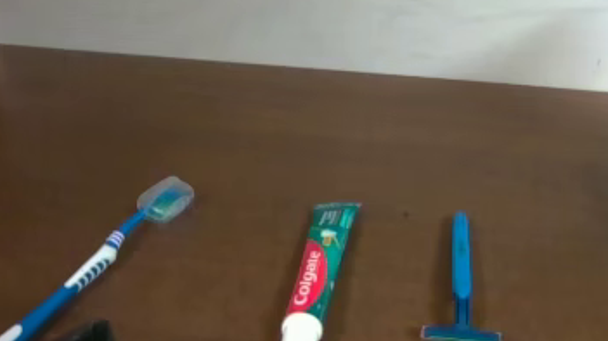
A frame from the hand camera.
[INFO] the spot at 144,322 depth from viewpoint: 33.2 centimetres
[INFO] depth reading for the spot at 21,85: 61.7 centimetres
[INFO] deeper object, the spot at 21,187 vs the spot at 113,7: the spot at 113,7
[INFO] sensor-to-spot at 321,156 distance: 47.7 centimetres
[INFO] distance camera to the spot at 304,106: 55.9 centimetres
